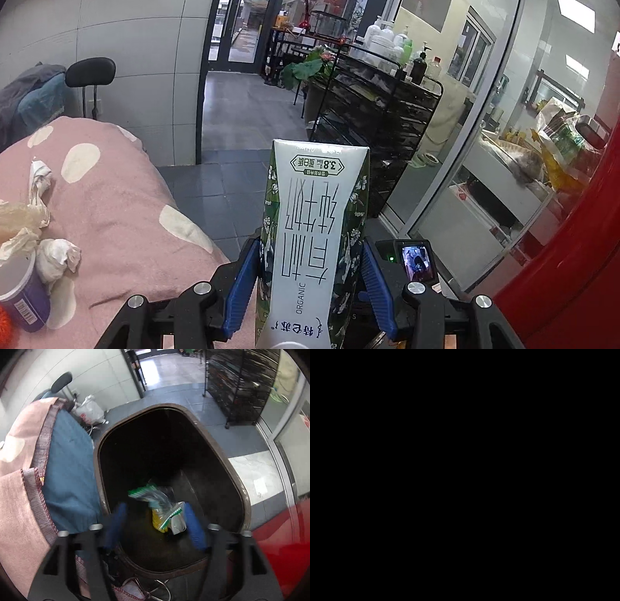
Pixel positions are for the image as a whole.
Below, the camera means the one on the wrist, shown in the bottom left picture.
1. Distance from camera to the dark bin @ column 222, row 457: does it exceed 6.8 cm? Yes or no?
Yes.
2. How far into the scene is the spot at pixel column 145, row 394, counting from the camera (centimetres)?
115.6 cm.
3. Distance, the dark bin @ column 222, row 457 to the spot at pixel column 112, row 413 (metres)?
1.291 m.
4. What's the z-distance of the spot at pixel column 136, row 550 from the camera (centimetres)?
19.0 cm.
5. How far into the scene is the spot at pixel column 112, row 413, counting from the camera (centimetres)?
112.2 cm.
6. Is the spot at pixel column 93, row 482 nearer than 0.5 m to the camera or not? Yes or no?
Yes.
